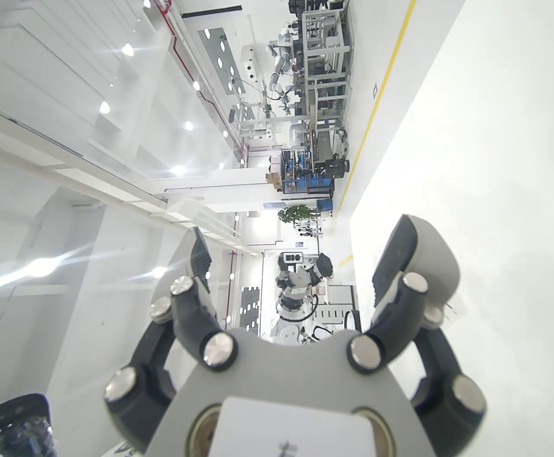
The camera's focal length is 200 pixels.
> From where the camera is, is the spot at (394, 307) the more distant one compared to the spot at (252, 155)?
no
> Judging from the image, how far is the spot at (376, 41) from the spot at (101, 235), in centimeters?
The estimated distance from the spot at (101, 235) to the spot at (376, 41) is 532 cm.
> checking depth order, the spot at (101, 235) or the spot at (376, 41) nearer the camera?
Between the spot at (101, 235) and the spot at (376, 41), the one that comes first in depth is the spot at (376, 41).
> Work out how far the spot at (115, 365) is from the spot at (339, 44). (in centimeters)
The actual distance between the spot at (115, 365) and the spot at (339, 44) is close to 725 cm.
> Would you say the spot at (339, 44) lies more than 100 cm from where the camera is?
yes
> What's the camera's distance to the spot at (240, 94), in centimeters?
The distance between the camera and the spot at (240, 94) comes out to 537 cm.
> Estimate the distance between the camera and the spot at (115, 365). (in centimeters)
The range from the camera to the spot at (115, 365) is 380 cm.
